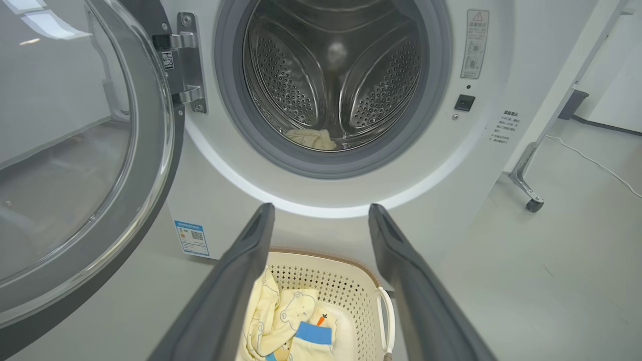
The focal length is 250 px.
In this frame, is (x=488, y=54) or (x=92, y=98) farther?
(x=488, y=54)

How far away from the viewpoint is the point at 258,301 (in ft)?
1.561

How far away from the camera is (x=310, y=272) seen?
0.523 meters

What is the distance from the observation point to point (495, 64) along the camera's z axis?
311 millimetres

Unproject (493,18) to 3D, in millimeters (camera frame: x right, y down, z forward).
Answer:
(214, -190, 287)

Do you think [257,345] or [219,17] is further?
[257,345]

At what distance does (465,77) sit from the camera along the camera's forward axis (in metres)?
0.328

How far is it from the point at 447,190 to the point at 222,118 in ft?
1.282

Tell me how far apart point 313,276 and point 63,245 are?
408 millimetres

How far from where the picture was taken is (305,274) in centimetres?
52.6

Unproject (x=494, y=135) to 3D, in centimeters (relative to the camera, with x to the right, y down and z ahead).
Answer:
(25.4, -5.6, 34.6)

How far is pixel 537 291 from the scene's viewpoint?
649 millimetres

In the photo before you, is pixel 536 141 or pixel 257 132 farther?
pixel 536 141

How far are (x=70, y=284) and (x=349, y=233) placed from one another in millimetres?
398

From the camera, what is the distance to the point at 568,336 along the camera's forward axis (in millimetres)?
547

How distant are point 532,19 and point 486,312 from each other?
63.0 cm

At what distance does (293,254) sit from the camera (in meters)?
0.507

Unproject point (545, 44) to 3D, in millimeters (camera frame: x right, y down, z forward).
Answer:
(275, -157, 280)

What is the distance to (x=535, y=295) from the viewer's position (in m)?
0.638

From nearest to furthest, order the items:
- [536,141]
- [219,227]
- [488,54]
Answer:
[488,54] → [219,227] → [536,141]

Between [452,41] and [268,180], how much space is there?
35.9 cm

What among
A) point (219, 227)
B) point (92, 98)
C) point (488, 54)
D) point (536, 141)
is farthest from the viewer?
point (536, 141)

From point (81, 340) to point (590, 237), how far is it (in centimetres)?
155.6
